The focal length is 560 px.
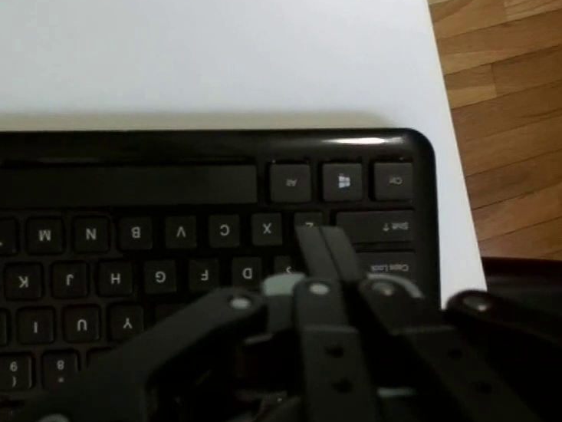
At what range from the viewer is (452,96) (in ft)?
3.460

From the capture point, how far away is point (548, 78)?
1.088 metres

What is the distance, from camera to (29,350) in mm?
233

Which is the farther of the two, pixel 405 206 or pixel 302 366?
pixel 405 206

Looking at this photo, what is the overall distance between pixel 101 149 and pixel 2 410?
118mm

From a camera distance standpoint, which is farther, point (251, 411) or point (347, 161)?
point (347, 161)

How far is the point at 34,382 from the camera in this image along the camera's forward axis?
233 millimetres

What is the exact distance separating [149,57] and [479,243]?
0.949 meters

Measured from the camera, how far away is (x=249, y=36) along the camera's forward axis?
257 mm

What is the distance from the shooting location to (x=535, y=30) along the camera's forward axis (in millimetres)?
1073

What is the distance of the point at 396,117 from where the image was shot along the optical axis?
0.274 metres

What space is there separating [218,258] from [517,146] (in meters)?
0.968

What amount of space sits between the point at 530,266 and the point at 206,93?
0.244 m

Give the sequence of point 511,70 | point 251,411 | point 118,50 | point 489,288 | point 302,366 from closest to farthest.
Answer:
1. point 302,366
2. point 251,411
3. point 118,50
4. point 489,288
5. point 511,70

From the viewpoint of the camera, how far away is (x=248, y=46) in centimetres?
25.7

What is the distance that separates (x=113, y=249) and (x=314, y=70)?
0.123 meters

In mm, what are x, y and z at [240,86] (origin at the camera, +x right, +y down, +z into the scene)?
(-19, -57, 258)

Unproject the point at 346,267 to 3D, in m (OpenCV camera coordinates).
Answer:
(0.016, 0.014, 0.145)

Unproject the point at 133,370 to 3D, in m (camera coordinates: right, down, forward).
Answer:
(-0.026, 0.028, 0.097)

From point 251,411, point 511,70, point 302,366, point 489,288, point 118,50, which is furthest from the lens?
point 511,70

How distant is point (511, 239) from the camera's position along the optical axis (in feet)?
3.614

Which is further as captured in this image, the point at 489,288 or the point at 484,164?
the point at 484,164

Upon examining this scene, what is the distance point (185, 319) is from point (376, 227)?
15.9 centimetres
